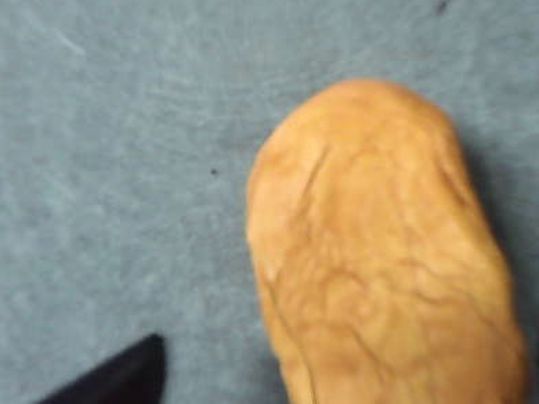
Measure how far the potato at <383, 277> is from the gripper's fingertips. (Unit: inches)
roughly 0.7 inches
